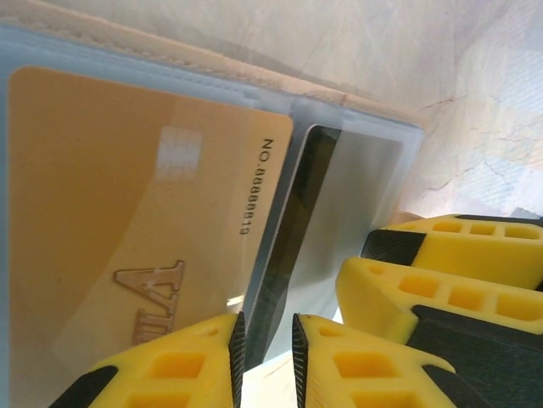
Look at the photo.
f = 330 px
- Please tell me the depth of the gold card seen at (x=111, y=221) as seen from the camera.
- Roughly 6.1 cm from the viewpoint.
- In this picture, how far from the camera is the spot at pixel (x=390, y=365)?
- 6.4 cm or so.
- Find the depth of the spot at pixel (x=188, y=77).
- Looks like 6.5 cm.
